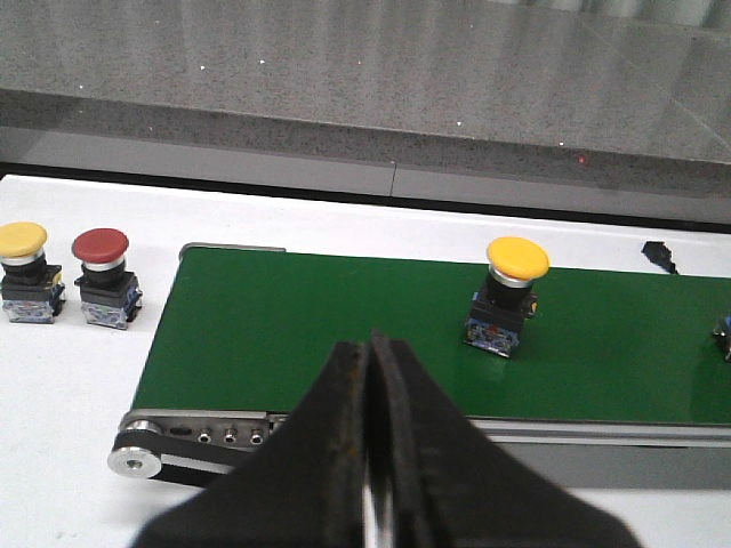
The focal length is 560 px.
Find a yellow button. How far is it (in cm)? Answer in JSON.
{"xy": [521, 259], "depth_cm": 34.8}
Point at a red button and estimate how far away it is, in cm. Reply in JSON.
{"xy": [99, 246], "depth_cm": 41.1}
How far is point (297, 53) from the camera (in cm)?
72.5
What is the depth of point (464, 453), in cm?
7.3
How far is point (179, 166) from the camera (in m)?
0.61
